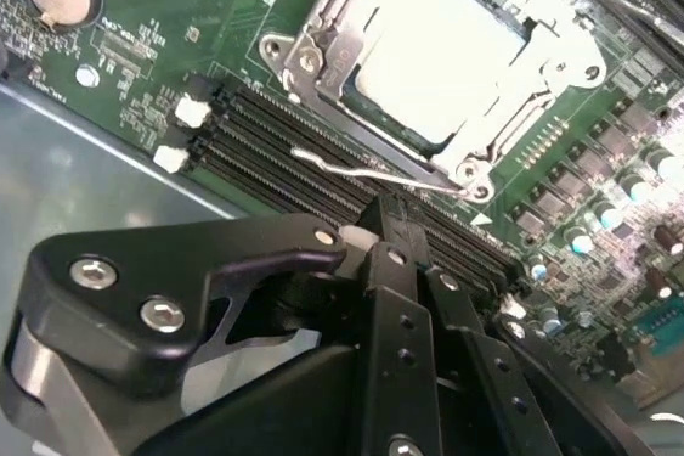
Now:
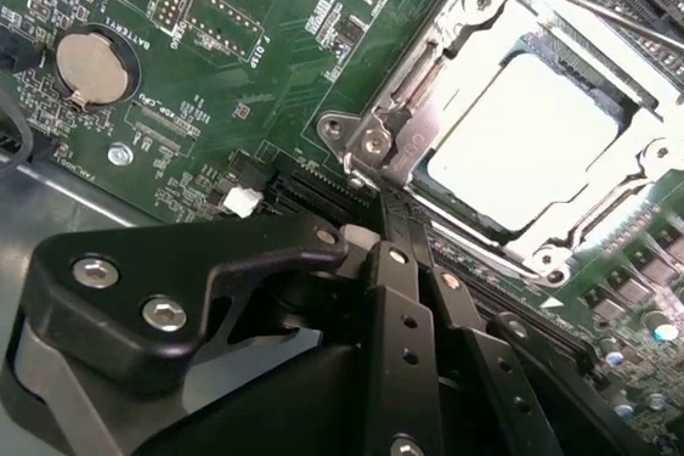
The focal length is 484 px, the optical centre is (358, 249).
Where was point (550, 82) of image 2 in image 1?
[456, 0]
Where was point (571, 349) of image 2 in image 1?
[501, 264]
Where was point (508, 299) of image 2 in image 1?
[442, 216]
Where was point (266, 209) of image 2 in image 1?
[215, 123]
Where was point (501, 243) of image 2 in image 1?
[427, 158]
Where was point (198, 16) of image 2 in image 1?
out of view
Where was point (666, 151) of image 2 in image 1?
[564, 65]
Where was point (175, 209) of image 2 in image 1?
[138, 130]
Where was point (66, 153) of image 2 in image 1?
[39, 76]
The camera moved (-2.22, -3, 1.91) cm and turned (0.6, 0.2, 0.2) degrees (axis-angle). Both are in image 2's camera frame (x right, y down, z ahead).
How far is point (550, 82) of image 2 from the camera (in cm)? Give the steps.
Match in image 1: (456, 0)
Lens distortion: small
Without the rotation = (456, 0) rotated by (-0.6, -0.2, -0.2) degrees = (453, 6)
Parallax in x = 453 - 550 = -97 px
Pixels from centre = 453 - 358 = 95 px
Depth = (focal length * move right - pixels from centre * move ahead) / parallax = (484 * (-2.22) - 95 * 1.91) / (-97) = (-1074.48 - 181.45) / (-97) = -1255.93 / (-97) = 12.9 cm
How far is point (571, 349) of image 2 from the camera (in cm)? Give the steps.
Match in image 1: (501, 264)
Lens distortion: small
Without the rotation = (501, 264) rotated by (-0.6, -0.2, -0.2) degrees = (499, 269)
Parallax in y = 269 - 349 = -80 px
Pixels from centre = 269 - 249 = 20 px
Depth = (focal length * move down - pixels from centre * move ahead) / parallax = (484 * (-3) - 20 * 1.91) / (-80) = (-1452 - 38.2) / (-80) = -1490.2 / (-80) = 18.6 cm
